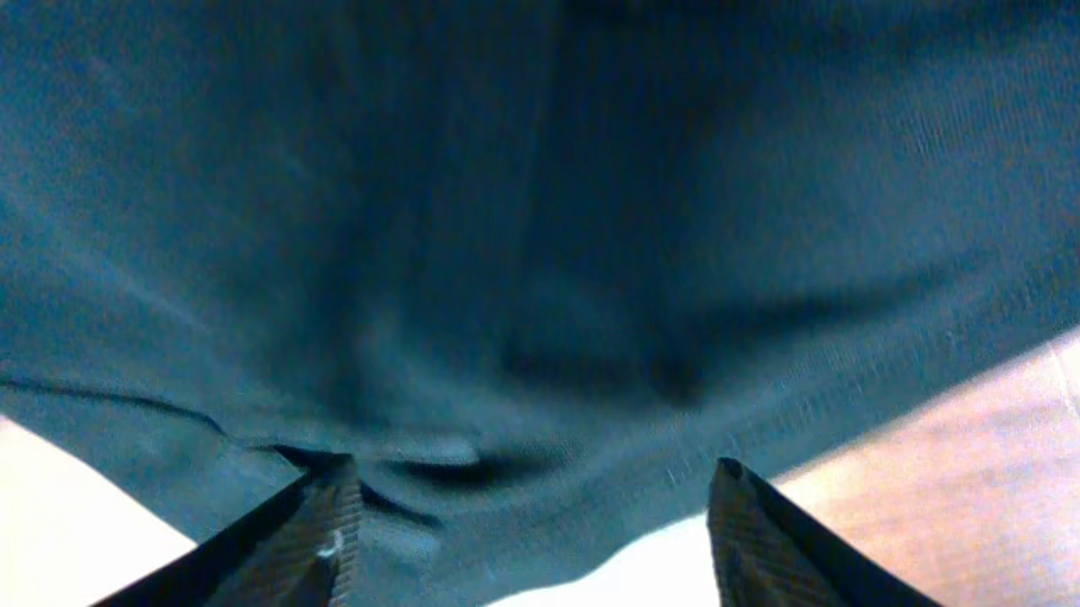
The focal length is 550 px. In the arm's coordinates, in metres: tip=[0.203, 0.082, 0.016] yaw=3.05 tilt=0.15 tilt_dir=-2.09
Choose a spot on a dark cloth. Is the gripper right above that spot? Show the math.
Dark cloth: at (537, 250)
Where the gripper would land: (528, 432)
Offset right in the picture ≈ 0.001 m
Offset up in the picture ≈ 0.039 m
Picture right, in the arm's axes = (cos(yaw), sin(yaw)) = (cos(3.05), sin(3.05)) = (-0.996, 0.091)
Picture up, in the arm's axes = (-sin(yaw), cos(yaw)) = (-0.091, -0.996)
Move = offset right * picture right + offset up * picture up = 0.001 * (-0.996, 0.091) + 0.039 * (-0.091, -0.996) = (-0.005, -0.039) m
New position = tip + move = (0.203, 0.082) + (-0.005, -0.039) = (0.198, 0.043) m
Distance to move = sqrt((-0.005)^2 + (-0.039)^2) = 0.039 m
Lined up (within 0.02 m)? 0.039 >= 0.02, so no
